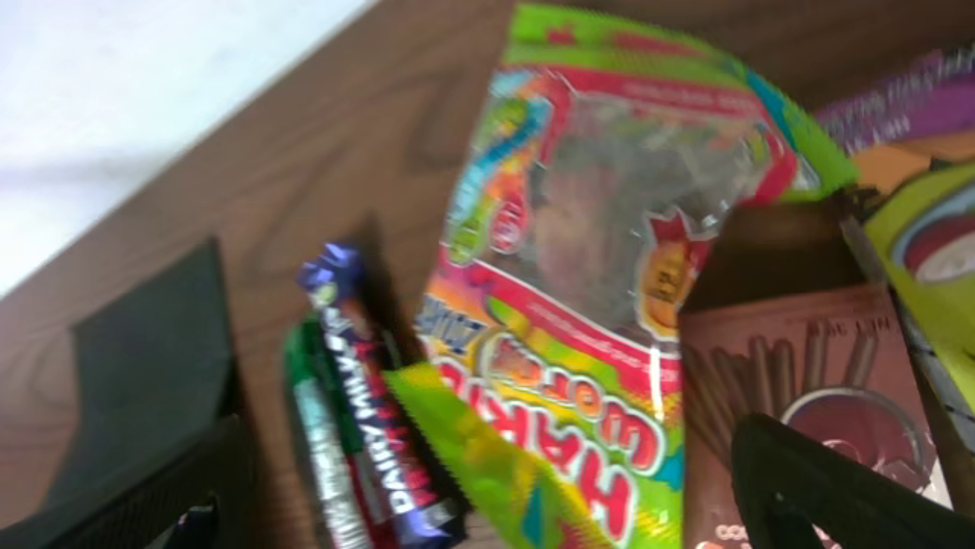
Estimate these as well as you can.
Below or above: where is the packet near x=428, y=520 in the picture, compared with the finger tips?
Below
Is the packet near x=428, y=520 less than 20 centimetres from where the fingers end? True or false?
True
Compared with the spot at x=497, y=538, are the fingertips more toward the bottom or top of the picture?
Top
